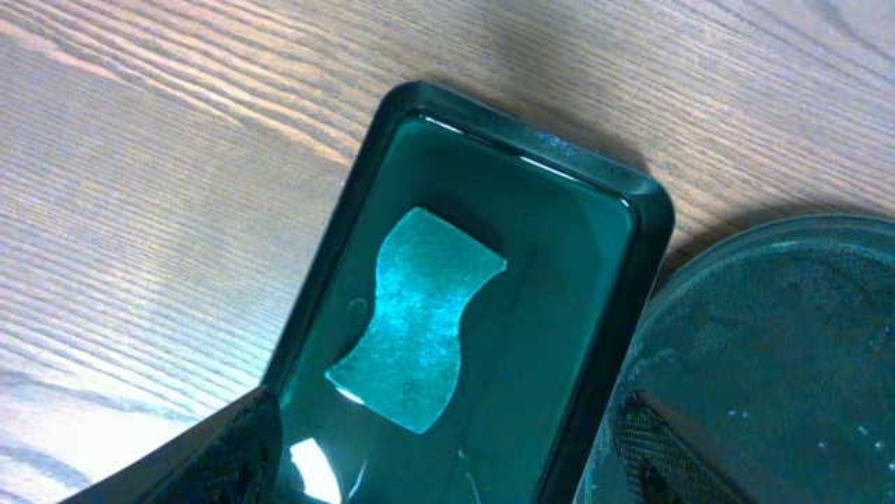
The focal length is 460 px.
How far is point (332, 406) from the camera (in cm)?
28.1
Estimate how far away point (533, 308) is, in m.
0.295
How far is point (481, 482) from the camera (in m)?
0.285
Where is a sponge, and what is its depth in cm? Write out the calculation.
Pixel: (414, 321)
Endpoints: (376, 411), (457, 228)
Apparent span = √((457 - 376)² + (411 - 228)²) = 200 px
Actual span ≈ 11.5 cm
Depth = focal length · actual span / apparent span = 460 · 11.5 / 200 = 26.4 cm
